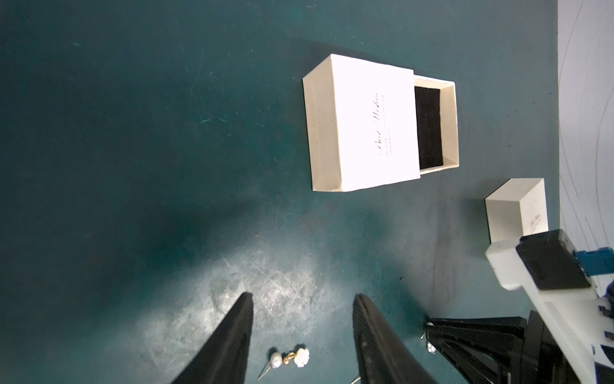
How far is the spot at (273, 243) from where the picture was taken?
I'd estimate 14.6 centimetres.
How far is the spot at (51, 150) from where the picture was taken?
Around 9.5 centimetres.
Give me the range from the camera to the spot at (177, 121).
Looks like 11.8 centimetres.
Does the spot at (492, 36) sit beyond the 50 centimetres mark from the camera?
No.
